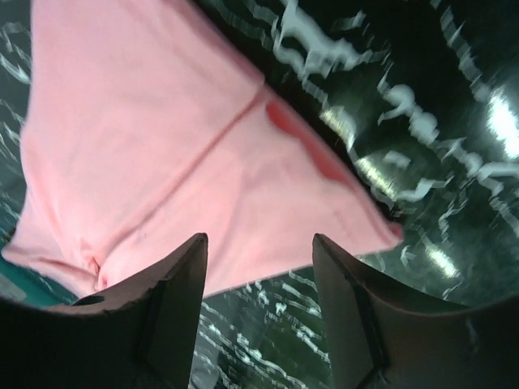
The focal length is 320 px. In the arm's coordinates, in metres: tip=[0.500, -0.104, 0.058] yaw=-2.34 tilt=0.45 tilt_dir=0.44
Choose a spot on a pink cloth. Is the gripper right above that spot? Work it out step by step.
Pink cloth: pixel (157, 139)
Where the gripper would land: (294, 181)
Gap right in the image ≈ -0.093 m
Gap up in the image ≈ 0.007 m
Image right, in the arm's axes = (cos(yaw), sin(yaw)) = (cos(-2.34), sin(-2.34)) = (-0.696, -0.718)
Image up, in the arm's axes = (-sin(yaw), cos(yaw)) = (0.718, -0.696)
Move = gap right × image right + gap up × image up = -0.093 × (-0.696, -0.718) + 0.007 × (0.718, -0.696) = (0.070, 0.062) m
Goal = tip + move = (0.500, -0.104) + (0.070, 0.062) = (0.570, -0.042) m
Length of the move = √(0.070² + 0.062²) = 0.094 m
Lined up (within 0.02 m)? 0.094 ≥ 0.02, so no
